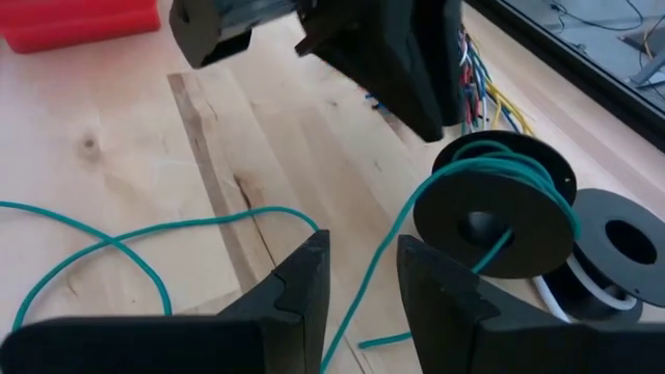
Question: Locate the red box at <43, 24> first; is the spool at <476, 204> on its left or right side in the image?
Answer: right

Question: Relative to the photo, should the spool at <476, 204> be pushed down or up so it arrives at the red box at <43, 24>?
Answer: up

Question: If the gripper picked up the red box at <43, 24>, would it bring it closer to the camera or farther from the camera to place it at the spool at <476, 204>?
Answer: closer

